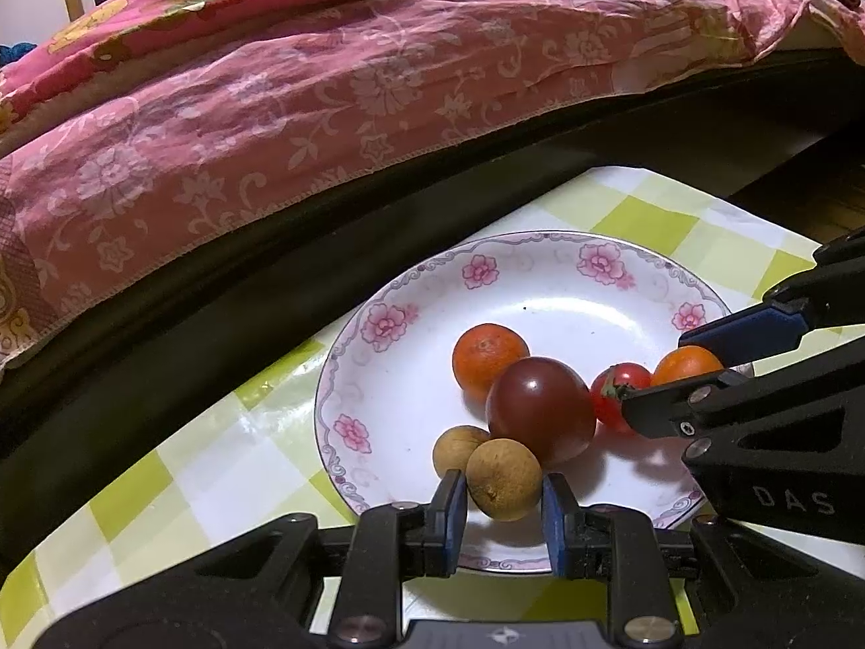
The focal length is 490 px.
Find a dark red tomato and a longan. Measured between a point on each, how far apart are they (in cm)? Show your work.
Dark red tomato: at (540, 409), depth ~ 16.7 cm
Longan: at (461, 449), depth ~ 17.2 cm
Gap across the image ~ 3.1 cm
Depth gap = 17.2 - 16.7 = 0.5 cm
Distance = sqrt(gap across the image**2 + depth gap**2) = sqrt(3.1**2 + 0.5**2) = 3.1 cm
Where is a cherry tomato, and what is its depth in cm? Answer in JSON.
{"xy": [616, 396], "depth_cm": 17.4}
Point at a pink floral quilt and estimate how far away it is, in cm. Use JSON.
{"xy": [369, 75], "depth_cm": 23.1}
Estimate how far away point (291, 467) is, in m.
0.207
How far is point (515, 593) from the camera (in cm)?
16.1
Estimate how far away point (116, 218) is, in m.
0.182
